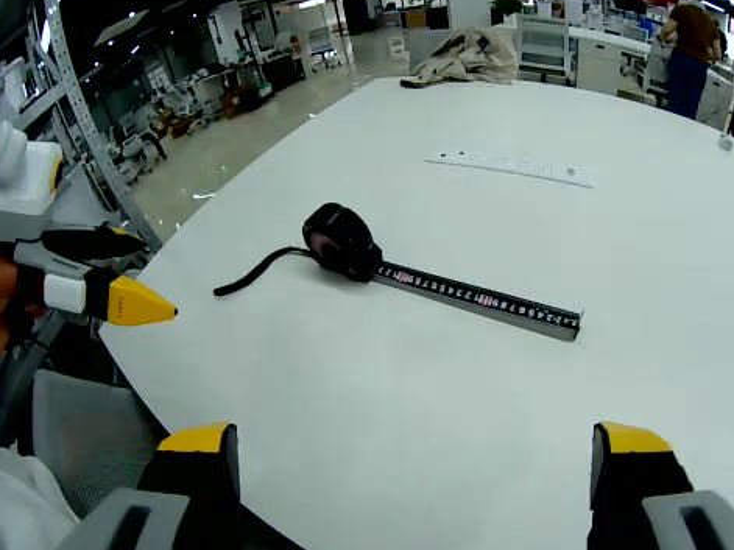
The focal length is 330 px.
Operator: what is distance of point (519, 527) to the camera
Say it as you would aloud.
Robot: Eighteen centimetres
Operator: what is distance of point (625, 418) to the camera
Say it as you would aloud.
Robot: Twenty-one centimetres
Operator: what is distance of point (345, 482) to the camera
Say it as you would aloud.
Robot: Twenty-five centimetres
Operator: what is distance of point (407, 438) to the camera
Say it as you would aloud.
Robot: Twenty-six centimetres
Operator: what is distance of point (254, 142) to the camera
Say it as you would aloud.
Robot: Three hundred ten centimetres
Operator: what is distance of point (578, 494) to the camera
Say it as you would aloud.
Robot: Eighteen centimetres
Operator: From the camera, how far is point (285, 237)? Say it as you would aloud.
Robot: Fifty centimetres
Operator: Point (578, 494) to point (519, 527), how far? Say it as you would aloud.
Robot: Six centimetres
